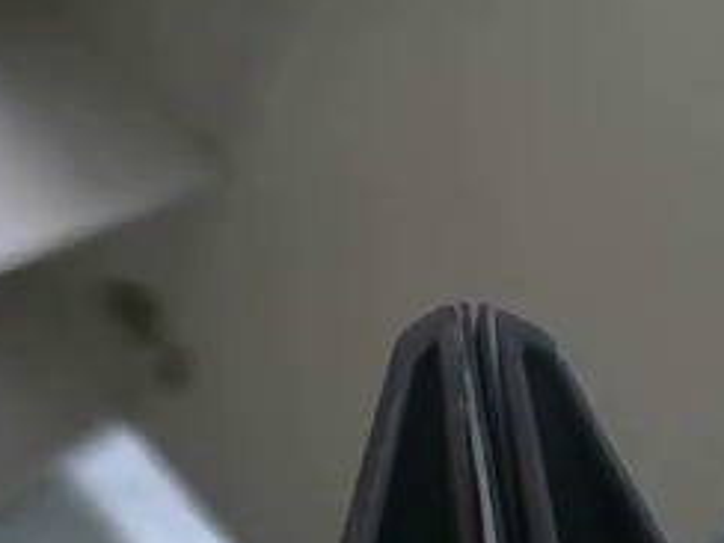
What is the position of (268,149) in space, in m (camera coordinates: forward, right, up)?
(0.634, -0.059, 0.076)

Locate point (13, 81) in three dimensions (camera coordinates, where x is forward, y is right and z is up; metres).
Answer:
(0.656, -0.226, 0.121)

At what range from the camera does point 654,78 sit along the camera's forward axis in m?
0.49

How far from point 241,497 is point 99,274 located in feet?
0.72

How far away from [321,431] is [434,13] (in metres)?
0.33

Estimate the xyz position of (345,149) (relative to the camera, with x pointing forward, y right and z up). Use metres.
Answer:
(0.605, -0.009, 0.073)

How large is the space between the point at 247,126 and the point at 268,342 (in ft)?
0.53

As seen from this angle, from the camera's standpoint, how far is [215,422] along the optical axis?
78.2cm

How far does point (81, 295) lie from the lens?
2.683ft

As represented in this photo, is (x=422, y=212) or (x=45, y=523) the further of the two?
(x=45, y=523)

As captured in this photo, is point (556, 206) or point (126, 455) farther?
point (126, 455)

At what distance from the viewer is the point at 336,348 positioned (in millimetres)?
682

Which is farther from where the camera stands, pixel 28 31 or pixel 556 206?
pixel 28 31

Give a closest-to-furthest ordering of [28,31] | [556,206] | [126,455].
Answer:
[556,206]
[28,31]
[126,455]

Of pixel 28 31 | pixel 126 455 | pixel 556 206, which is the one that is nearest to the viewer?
pixel 556 206

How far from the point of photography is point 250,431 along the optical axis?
2.516ft

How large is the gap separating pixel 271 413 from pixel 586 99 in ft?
1.18

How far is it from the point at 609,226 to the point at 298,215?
21.1 cm

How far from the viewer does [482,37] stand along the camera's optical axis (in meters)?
0.53

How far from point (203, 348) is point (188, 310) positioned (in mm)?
34

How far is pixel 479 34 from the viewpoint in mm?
531

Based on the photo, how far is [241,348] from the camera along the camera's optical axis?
0.73 m

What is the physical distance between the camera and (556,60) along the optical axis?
0.51 meters
